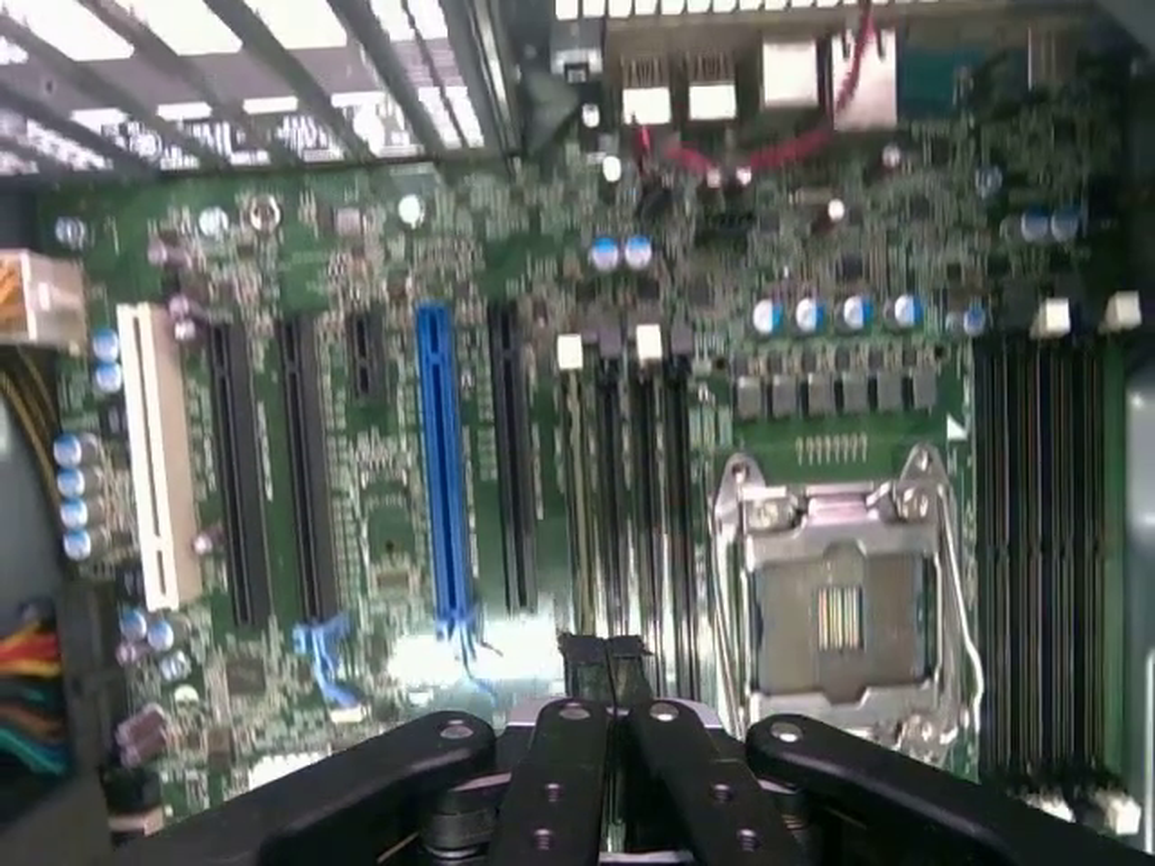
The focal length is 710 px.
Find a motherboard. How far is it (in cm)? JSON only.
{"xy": [410, 424], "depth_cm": 21.1}
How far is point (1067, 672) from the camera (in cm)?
21.6
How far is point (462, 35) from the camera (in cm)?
13.2
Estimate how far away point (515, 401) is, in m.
0.209
